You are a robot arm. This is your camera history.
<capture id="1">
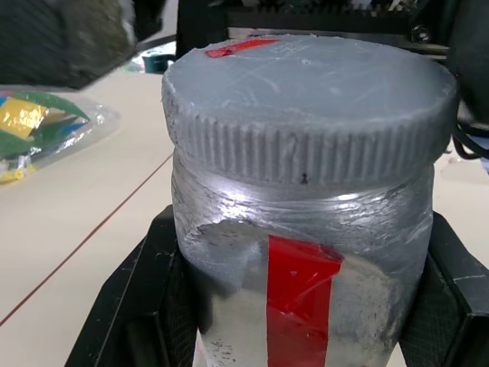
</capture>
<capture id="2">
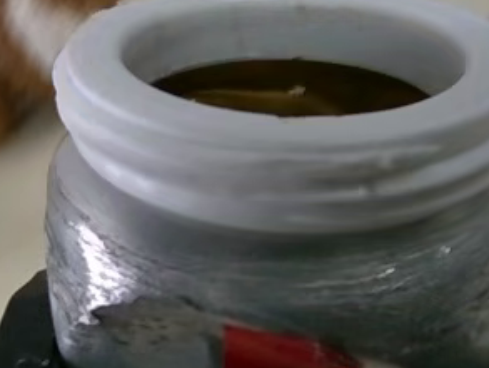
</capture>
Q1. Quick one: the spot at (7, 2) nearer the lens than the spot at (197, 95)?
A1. Nope.

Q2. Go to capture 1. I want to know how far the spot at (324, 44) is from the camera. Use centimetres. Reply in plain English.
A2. Close to 7.1 cm.

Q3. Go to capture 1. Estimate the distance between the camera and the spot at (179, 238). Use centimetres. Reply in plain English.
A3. Estimated at 6.9 cm.

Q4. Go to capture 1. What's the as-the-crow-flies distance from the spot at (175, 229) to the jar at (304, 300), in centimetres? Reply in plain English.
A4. About 3.0 cm, straight-line.

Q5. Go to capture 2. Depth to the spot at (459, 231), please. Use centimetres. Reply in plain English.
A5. Close to 5.8 cm.

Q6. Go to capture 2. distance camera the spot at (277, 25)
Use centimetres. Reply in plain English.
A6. The spot at (277, 25) sits about 7.2 cm away.

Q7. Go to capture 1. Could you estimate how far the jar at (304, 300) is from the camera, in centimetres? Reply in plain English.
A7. It's roughly 6.0 cm from the lens.

